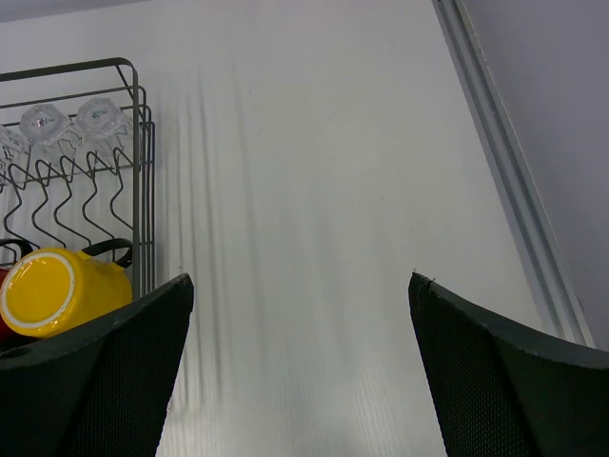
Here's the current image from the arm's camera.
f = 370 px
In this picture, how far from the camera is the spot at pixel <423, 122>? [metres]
0.496 metres

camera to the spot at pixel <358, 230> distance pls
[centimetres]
45.1 centimetres

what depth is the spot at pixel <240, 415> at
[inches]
15.5 inches

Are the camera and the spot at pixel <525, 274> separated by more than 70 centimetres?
no

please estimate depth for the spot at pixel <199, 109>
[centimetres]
52.0 centimetres

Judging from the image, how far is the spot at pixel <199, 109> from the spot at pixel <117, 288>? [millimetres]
273 millimetres

